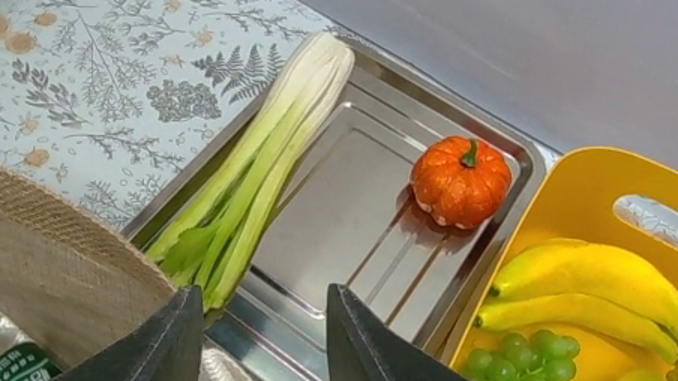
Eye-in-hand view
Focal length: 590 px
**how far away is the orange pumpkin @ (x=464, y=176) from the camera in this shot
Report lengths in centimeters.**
48.1 centimeters.

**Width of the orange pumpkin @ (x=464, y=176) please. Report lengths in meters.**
0.075 meters.

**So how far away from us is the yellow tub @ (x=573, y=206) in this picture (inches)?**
18.2 inches.

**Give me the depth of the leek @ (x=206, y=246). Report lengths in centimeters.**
46.9 centimeters.

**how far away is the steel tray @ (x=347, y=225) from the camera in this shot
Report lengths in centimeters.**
51.2 centimeters.

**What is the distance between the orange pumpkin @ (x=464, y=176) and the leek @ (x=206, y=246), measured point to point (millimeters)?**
217 millimeters.

